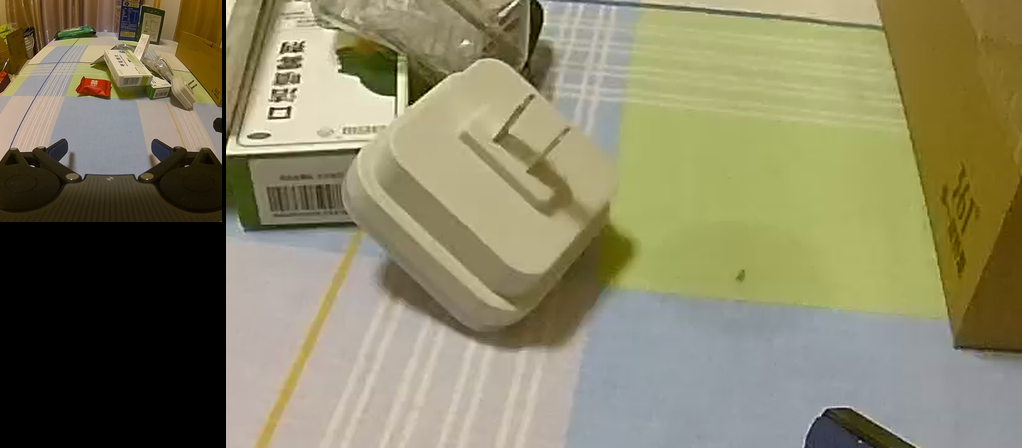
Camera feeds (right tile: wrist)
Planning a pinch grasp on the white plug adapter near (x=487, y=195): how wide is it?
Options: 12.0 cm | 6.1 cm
6.1 cm
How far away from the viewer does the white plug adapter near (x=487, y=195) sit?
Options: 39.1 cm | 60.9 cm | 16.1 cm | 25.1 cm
25.1 cm
